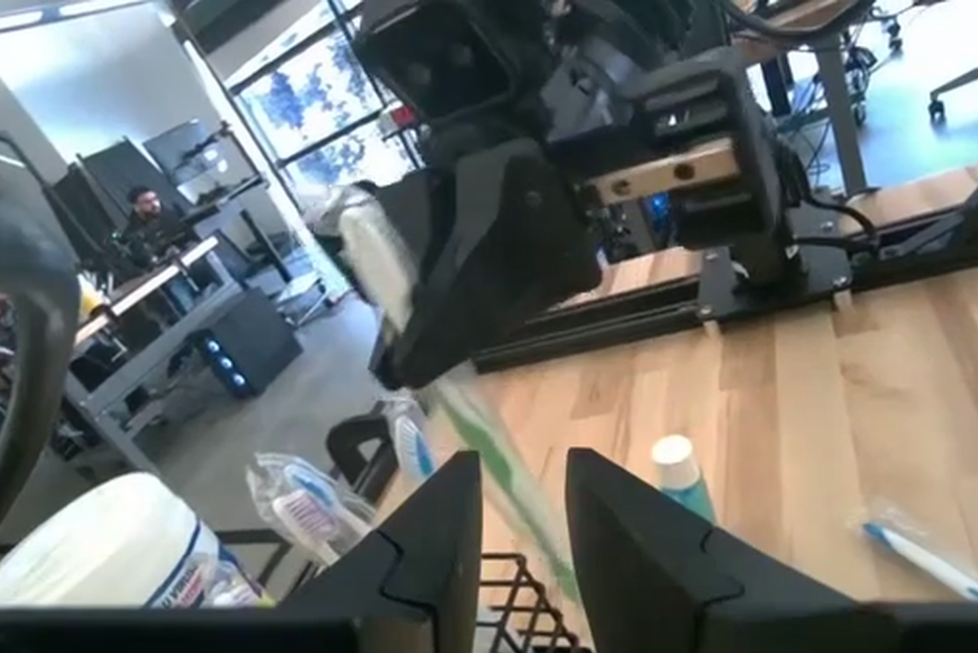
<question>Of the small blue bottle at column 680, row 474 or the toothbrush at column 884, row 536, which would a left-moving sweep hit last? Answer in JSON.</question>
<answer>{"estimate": "the small blue bottle"}</answer>
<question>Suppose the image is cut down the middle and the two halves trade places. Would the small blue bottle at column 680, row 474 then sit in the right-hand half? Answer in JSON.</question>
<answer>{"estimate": "no"}</answer>
